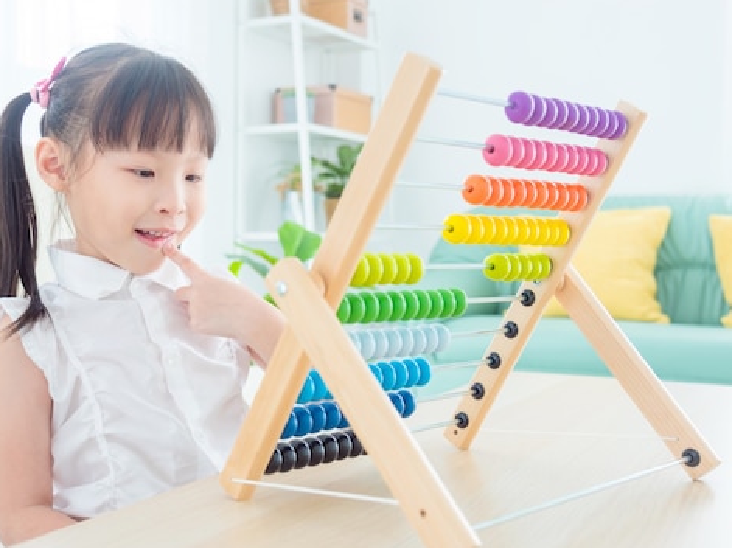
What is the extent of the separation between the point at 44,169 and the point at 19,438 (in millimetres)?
324

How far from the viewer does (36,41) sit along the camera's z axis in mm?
3654

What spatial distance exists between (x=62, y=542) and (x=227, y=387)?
0.42 m

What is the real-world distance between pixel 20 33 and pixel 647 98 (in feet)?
9.59

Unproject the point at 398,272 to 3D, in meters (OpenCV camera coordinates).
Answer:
(0.03, 0.00, 0.95)

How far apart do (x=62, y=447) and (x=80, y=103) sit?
390mm

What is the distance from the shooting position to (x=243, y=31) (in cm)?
481

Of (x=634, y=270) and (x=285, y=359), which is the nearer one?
(x=285, y=359)

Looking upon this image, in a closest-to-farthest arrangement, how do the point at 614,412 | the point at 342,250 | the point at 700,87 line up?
the point at 342,250
the point at 614,412
the point at 700,87

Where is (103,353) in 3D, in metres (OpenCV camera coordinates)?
(-0.29, 0.09, 1.09)

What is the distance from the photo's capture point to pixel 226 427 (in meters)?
1.14

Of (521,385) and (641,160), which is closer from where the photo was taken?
(521,385)

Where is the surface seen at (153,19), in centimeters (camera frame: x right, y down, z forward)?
(-91, -109, 422)

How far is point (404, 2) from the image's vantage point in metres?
5.50

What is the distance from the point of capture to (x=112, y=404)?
3.53 feet

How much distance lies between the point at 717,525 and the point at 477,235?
0.36 metres

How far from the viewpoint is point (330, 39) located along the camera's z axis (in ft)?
17.4

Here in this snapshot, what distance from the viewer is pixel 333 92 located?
16.2ft

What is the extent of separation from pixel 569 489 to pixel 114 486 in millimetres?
474

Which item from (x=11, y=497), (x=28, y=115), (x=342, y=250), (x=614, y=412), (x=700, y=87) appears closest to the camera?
(x=342, y=250)

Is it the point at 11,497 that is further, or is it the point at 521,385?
the point at 521,385

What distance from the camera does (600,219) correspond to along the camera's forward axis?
4.05m

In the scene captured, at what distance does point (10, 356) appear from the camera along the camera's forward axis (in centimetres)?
103
